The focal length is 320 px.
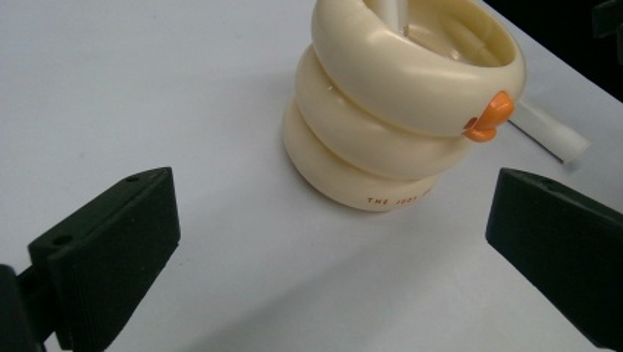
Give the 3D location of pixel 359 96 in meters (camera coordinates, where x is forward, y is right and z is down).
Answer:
(0.130, 0.020, -0.032)

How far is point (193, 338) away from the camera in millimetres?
128

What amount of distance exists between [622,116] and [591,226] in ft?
1.479

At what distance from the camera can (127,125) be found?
178 millimetres

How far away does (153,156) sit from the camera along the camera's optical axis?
0.172 m

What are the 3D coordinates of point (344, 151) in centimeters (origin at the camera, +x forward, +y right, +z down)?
(15.0, 1.6, -1.1)

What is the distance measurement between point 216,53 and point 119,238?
0.205 m

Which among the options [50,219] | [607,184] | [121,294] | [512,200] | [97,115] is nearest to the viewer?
[121,294]

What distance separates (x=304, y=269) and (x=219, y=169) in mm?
72

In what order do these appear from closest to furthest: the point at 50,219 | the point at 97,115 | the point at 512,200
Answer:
the point at 512,200 → the point at 50,219 → the point at 97,115

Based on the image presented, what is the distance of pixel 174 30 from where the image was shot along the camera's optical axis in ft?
0.782

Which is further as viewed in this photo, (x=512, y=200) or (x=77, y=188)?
(x=77, y=188)

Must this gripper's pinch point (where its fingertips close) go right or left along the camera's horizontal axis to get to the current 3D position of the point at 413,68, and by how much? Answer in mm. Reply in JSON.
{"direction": "right", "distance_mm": 27}

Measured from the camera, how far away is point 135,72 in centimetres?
20.3

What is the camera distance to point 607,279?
2.53 inches

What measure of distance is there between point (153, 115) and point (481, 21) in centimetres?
19.0

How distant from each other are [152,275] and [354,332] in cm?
10.5

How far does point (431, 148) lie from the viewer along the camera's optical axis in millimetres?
141

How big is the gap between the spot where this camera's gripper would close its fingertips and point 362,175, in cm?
4.9

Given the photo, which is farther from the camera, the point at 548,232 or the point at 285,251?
the point at 285,251

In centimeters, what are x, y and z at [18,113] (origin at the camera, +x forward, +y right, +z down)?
(16.4, -15.1, -3.2)

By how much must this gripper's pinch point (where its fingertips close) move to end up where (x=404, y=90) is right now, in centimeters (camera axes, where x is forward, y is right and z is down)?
(0.6, 2.5, -3.9)

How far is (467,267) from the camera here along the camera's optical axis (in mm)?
186

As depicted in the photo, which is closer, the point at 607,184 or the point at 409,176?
the point at 409,176

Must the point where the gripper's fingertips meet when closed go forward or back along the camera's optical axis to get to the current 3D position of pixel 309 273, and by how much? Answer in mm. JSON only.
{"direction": "forward", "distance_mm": 45}

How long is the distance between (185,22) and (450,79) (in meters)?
0.216

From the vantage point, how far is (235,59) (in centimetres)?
23.8
